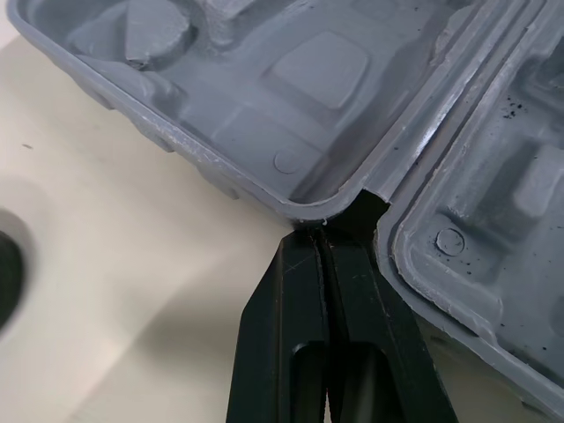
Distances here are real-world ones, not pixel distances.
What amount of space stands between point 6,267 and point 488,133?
0.150 metres

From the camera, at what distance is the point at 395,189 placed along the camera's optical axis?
0.269 ft

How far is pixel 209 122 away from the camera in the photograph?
112 mm

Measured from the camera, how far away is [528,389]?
6.7 centimetres

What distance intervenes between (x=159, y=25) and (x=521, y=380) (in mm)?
142

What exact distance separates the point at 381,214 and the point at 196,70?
0.082m

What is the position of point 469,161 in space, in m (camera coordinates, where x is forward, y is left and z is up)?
(0.103, -0.056, 0.014)

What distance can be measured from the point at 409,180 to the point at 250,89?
0.212 ft

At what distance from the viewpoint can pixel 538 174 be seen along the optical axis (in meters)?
0.099

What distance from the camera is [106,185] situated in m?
0.105

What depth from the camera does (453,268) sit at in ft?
0.311

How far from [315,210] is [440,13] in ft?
0.336

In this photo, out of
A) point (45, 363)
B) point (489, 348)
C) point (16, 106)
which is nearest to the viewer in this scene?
point (489, 348)

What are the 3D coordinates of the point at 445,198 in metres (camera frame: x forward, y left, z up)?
(0.097, -0.046, 0.003)

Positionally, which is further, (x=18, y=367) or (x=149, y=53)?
(x=149, y=53)

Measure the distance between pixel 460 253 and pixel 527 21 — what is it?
0.249 ft

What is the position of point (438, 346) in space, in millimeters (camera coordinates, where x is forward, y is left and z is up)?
(78, -35, -31)

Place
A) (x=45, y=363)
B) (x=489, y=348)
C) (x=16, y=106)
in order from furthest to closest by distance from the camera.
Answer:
(x=16, y=106), (x=45, y=363), (x=489, y=348)

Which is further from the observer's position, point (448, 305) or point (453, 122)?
point (453, 122)

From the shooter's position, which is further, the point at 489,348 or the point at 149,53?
the point at 149,53

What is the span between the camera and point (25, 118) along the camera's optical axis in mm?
110

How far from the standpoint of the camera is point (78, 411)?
8.6 cm

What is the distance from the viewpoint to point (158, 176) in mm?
104
